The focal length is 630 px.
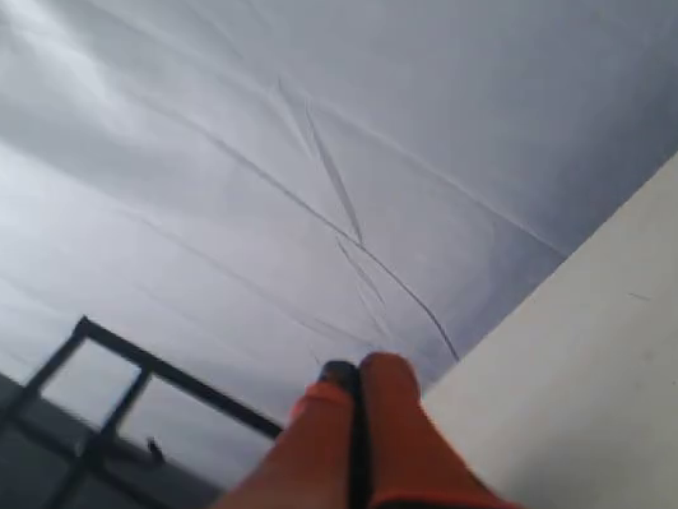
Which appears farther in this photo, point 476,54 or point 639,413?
point 476,54

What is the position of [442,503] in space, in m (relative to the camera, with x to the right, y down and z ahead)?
(0.012, 0.028, 0.071)

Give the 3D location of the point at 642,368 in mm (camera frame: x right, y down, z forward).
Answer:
(237, 88, 487)

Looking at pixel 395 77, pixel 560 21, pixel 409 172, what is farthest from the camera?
pixel 409 172

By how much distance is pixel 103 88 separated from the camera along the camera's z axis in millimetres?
803

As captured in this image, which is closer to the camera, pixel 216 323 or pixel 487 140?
pixel 487 140

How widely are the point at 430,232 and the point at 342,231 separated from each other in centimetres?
11.8

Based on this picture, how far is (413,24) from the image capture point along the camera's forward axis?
0.671 metres

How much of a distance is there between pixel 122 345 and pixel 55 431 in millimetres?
296

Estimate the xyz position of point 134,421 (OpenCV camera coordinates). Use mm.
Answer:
(-360, 294, 1139)

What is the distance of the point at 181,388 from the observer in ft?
3.471

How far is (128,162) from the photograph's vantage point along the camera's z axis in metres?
0.858

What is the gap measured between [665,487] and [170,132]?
667 millimetres

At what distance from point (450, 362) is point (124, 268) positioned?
509mm

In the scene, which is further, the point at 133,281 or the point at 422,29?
the point at 133,281

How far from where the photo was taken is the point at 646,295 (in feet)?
1.747

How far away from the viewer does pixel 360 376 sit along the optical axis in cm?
10.5

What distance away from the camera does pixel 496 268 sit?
0.819m

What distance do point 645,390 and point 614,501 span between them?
8.6 cm

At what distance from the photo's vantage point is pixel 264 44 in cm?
72.2

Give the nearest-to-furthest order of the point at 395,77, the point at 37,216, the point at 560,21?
the point at 560,21
the point at 395,77
the point at 37,216

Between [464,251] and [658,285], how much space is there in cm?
30.9

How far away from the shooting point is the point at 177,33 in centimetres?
73.9
